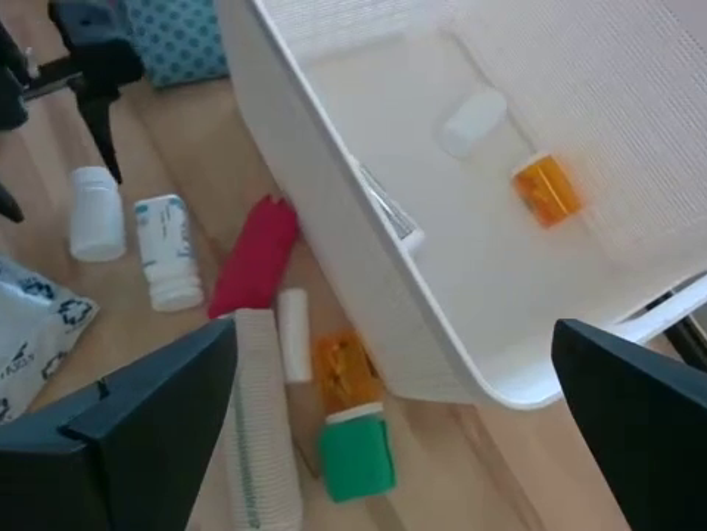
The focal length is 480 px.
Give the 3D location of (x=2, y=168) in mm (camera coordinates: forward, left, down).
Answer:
(422, 307, -84)

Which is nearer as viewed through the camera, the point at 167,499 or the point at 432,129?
the point at 167,499

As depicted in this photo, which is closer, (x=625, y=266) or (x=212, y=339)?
(x=212, y=339)

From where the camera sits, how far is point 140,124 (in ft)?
1.493

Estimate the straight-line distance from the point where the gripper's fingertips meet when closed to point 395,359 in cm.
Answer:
21.4

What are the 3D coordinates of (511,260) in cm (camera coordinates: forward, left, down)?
(46.3, -15.4, -0.5)

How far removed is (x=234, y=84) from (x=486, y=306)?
0.304m

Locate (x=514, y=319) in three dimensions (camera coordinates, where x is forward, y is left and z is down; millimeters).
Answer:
(444, -150, 50)

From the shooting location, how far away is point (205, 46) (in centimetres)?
46.2

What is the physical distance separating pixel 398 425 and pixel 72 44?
35.8 centimetres

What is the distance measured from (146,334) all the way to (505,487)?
0.327 m

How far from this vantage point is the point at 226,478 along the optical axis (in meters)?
0.379

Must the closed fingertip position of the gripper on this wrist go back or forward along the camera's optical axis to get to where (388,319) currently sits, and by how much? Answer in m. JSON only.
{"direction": "forward", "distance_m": 0.181}

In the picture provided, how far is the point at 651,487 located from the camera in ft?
0.253

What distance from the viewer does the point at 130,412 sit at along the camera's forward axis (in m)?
0.066

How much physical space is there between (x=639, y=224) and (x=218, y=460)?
422mm

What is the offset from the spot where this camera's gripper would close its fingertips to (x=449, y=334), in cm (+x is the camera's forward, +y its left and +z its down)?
(9.5, -2.8, 1.1)

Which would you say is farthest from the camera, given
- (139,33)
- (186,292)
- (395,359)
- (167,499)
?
(139,33)

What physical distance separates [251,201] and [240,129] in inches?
3.08

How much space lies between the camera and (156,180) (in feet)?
1.438

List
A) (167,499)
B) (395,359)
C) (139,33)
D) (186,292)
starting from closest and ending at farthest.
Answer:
(167,499)
(395,359)
(186,292)
(139,33)

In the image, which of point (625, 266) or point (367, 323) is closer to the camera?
point (367, 323)

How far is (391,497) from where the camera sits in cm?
39.6

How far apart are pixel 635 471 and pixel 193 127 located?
463 millimetres

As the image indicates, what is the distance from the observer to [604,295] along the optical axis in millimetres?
466

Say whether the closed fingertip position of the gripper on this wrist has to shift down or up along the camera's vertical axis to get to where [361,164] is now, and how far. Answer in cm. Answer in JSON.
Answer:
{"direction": "up", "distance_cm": 11.6}

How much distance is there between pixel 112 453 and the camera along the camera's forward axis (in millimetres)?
62
